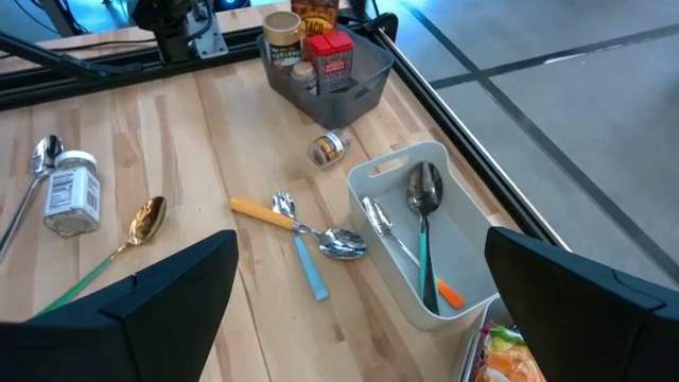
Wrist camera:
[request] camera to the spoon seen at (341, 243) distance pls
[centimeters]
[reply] 42 centimeters
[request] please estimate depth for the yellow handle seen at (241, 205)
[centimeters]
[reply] 45 centimeters
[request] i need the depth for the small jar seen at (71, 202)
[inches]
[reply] 16 inches
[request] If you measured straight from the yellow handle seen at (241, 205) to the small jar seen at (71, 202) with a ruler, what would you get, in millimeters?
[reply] 196 millimeters
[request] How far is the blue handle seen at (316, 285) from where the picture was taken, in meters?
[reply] 0.39 meters
